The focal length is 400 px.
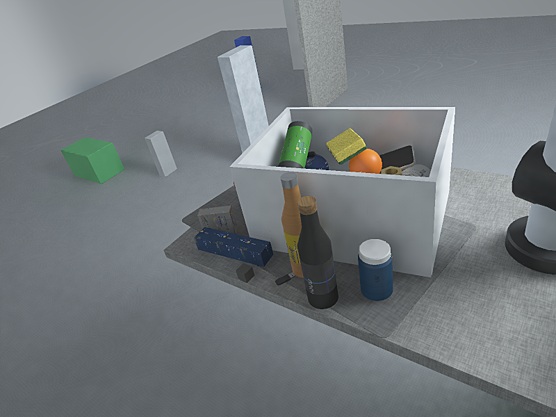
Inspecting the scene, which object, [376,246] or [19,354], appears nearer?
[376,246]

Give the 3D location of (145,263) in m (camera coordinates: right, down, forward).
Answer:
(-0.650, 0.268, 1.981)

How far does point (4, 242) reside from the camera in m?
2.377

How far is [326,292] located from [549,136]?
17.94 inches

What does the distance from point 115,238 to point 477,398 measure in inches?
72.50

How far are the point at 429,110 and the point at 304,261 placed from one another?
0.453m

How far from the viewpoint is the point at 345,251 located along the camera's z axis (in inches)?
32.96

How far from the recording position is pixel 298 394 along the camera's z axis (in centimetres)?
129.0

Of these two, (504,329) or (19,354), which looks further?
(19,354)

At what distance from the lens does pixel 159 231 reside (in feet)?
7.167

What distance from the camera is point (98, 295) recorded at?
6.064 ft

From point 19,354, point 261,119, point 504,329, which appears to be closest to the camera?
point 504,329

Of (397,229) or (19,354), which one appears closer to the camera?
(397,229)

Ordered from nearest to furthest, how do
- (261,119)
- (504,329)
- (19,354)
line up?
(504,329) < (19,354) < (261,119)

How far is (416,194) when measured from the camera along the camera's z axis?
0.686 metres

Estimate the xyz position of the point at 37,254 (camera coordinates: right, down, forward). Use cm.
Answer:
(-132.1, 25.4, 221.3)

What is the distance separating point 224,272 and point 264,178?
9.50 inches

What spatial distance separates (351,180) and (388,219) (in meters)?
0.103

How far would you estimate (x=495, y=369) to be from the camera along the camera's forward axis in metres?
0.615

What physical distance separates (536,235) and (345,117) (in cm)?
47.3

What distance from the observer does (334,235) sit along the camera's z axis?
823 millimetres

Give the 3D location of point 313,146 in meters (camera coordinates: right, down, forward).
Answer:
(0.093, -0.162, 1.065)

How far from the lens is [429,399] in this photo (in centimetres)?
120.3
